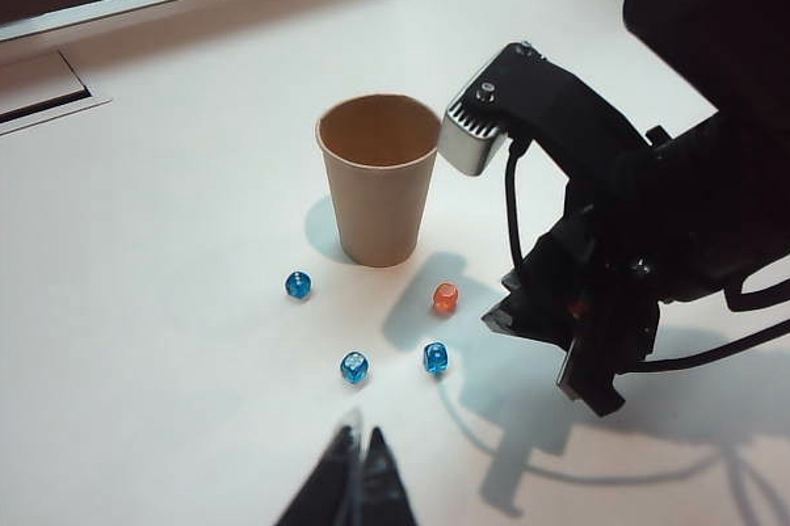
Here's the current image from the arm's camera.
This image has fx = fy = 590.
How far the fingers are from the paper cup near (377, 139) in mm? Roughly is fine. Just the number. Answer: 304
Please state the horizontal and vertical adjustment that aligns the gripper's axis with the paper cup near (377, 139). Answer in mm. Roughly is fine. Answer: left 19, down 66
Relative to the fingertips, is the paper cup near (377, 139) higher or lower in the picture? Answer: higher
